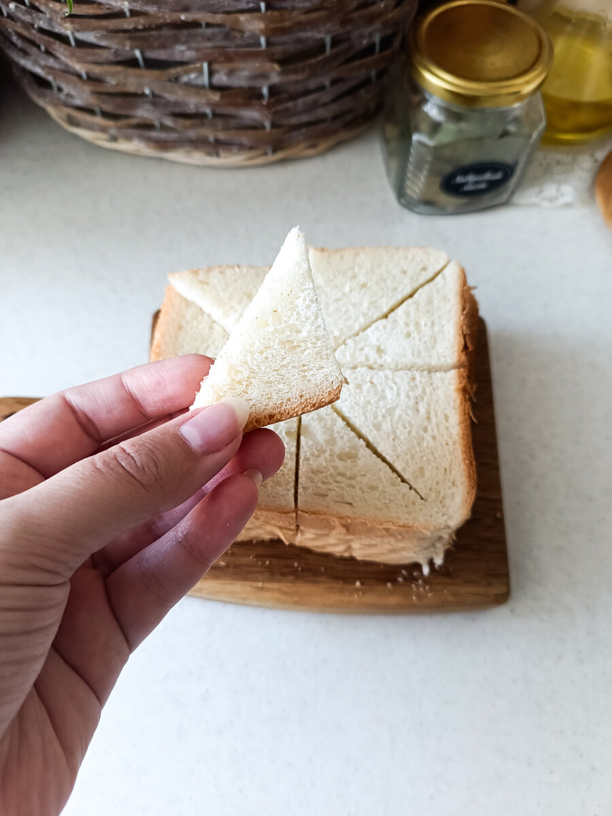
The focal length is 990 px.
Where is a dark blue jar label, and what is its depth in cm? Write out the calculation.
Position in the image: (477, 179)
Opposite edges: (440, 187), (514, 170)
Span in pixels = √((514 - 440)² + (187 - 170)²) = 76 px
Physical span ≈ 3.6 cm
Distance = focal length × physical span / span in pixels = 990 × 3.6 / 76 = 46.9 cm
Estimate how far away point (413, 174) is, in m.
0.471
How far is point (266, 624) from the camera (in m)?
0.405
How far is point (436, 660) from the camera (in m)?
0.399
